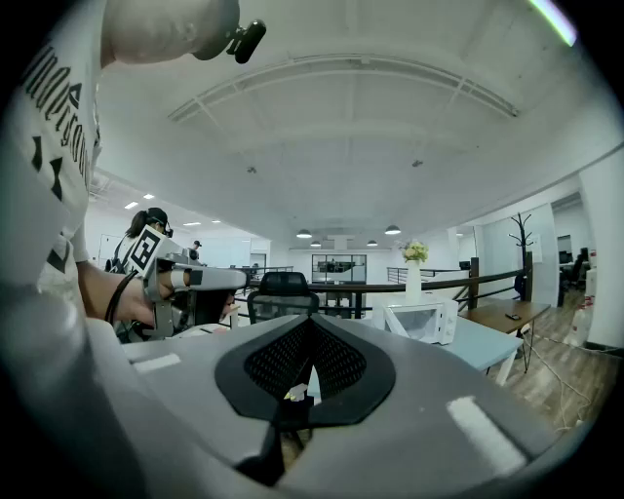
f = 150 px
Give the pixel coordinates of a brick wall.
brick wall not found

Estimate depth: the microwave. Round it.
0.7 metres

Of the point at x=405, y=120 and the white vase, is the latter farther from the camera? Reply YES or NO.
NO

